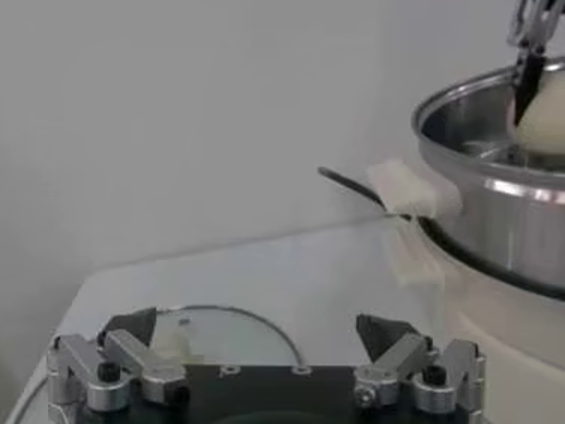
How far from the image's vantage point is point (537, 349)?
1.015ft

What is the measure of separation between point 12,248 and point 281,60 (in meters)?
0.448

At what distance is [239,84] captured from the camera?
1.948 ft

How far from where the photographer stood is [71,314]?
60.1cm

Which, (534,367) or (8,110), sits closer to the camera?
(534,367)

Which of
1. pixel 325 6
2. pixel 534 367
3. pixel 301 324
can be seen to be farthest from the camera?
pixel 325 6

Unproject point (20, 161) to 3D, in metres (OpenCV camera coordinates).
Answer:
(-0.342, -0.065, 0.610)

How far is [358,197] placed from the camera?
666 millimetres

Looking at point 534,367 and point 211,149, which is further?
point 211,149

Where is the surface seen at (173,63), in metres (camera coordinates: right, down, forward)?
(-0.131, -0.177, 0.577)

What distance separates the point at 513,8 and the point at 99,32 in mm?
476

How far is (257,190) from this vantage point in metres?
0.651

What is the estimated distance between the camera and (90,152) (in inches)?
24.15

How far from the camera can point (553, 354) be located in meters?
0.302

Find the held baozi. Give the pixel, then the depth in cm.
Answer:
(559, 116), 39.7 cm

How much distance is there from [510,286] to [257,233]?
41.3 cm

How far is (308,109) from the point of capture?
613 mm

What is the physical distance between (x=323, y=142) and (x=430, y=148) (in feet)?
1.026
